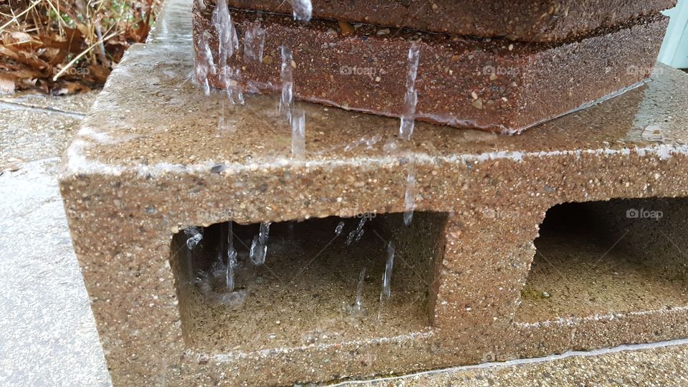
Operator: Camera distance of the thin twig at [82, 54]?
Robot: It's 758 millimetres away.
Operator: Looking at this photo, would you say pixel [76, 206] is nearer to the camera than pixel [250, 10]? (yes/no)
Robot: Yes
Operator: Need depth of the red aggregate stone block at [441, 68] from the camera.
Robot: About 348 millimetres from the camera.
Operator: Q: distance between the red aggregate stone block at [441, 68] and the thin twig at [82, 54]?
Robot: Close to 538 millimetres.
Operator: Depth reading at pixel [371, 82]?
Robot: 362 millimetres from the camera.
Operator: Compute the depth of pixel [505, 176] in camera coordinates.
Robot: 338 millimetres or so.
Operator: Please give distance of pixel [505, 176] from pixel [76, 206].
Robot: Around 202 millimetres, point to point.
